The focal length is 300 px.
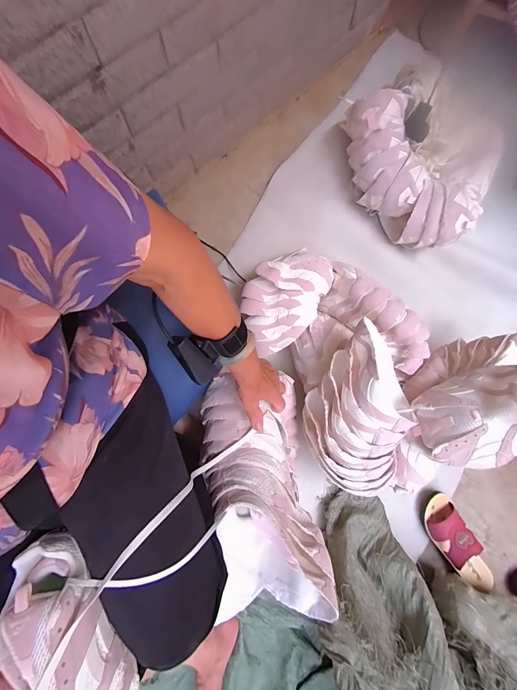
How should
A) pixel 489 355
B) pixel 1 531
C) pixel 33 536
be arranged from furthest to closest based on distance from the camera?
pixel 489 355, pixel 33 536, pixel 1 531

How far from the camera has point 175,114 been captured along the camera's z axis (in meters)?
0.635

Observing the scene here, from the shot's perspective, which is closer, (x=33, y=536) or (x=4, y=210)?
(x=4, y=210)

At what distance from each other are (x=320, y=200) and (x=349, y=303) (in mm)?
368

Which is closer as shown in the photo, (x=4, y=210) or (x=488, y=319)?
(x=4, y=210)

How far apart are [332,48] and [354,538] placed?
4.143ft

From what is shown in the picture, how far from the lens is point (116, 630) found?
33.4cm

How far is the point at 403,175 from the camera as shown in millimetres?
694

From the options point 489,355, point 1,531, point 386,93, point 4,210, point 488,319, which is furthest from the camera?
point 488,319

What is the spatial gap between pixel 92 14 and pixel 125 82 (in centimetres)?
9.6

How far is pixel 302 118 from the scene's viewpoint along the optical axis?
0.898 m

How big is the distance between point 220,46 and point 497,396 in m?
0.829

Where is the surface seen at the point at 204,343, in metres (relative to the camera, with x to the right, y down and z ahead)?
(-0.068, -0.001, 0.372)

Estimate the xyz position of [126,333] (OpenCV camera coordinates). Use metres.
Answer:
(-0.161, -0.014, 0.362)

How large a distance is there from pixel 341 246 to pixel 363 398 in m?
0.449

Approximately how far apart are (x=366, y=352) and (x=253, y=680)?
0.740m

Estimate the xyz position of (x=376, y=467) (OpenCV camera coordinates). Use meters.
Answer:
(0.219, 0.228, 0.551)

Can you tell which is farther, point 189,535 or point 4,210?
point 189,535

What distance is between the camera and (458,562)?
0.648 metres

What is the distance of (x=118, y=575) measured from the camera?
1.045 feet

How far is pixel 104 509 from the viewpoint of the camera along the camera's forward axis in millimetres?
319

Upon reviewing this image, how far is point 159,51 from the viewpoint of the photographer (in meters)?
0.526

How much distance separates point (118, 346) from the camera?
34.1 centimetres
